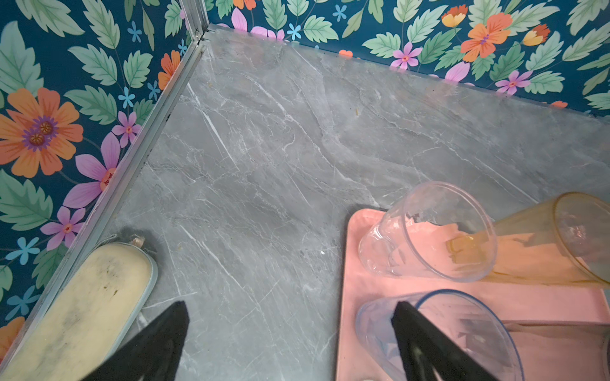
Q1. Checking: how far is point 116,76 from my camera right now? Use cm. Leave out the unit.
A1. 34.1

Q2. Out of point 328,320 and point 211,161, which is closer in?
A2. point 328,320

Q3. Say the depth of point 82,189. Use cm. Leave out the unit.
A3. 32.2

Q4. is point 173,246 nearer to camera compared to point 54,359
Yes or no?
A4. No

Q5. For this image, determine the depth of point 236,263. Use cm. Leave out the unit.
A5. 29.0

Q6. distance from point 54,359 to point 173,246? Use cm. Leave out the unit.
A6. 13.5

